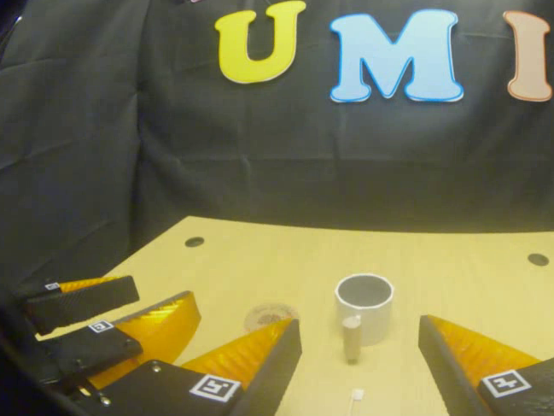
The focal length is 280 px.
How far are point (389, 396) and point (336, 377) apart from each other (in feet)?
0.240

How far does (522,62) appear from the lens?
38.1 centimetres

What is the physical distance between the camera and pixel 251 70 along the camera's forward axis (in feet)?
2.495

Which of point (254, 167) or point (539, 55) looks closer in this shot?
point (539, 55)

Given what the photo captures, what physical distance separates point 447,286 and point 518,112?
1.786ft

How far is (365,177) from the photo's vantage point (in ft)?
2.348

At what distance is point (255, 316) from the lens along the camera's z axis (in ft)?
1.350

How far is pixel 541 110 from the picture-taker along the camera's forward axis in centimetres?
40.9

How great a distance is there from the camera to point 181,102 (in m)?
0.906

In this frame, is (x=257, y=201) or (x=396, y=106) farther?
(x=257, y=201)

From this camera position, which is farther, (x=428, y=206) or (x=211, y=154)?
(x=211, y=154)

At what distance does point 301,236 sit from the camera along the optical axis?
66.3cm

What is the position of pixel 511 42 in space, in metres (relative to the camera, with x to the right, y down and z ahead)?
(0.553, -0.496, 0.372)

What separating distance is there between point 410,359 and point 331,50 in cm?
80.5

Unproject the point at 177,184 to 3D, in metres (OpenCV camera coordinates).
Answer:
(-0.381, -0.093, 0.976)

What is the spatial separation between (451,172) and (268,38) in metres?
0.710

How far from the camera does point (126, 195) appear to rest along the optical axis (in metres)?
0.904

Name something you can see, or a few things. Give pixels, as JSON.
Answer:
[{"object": "white ceramic cup", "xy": [364, 305]}]
